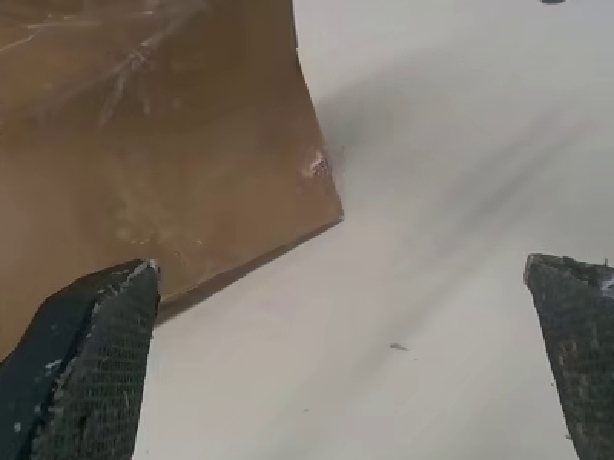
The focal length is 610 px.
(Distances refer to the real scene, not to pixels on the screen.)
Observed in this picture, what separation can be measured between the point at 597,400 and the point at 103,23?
0.21 metres

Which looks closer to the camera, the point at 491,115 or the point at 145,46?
the point at 145,46

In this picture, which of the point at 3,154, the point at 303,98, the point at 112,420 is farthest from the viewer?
the point at 303,98

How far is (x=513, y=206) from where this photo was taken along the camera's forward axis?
0.29m

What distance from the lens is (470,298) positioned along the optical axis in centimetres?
24.7

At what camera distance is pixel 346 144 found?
346 millimetres

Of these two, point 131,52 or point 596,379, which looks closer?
point 596,379

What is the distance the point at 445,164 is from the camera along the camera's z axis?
32.6 centimetres

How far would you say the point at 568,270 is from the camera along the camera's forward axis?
0.09 meters

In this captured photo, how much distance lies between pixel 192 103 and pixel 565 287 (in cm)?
18.7

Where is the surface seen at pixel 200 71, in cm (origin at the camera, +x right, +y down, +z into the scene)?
(-4.3, -6.5, 24.5)

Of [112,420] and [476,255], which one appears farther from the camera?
[476,255]

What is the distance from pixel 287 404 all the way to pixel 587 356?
139 millimetres

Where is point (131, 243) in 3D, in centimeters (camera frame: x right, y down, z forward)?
(-6.8, 0.5, 23.5)

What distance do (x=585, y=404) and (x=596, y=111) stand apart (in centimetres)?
32.8

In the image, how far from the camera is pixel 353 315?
0.24 meters

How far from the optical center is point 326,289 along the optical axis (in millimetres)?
254

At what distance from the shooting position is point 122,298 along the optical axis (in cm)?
8.4

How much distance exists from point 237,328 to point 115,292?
0.16 meters

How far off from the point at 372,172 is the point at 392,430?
15.8 centimetres

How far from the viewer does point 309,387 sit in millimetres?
214

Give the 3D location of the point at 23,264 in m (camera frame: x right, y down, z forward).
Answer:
(-0.100, 0.012, 0.213)

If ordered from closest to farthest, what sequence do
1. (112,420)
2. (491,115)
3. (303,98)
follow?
(112,420) < (303,98) < (491,115)
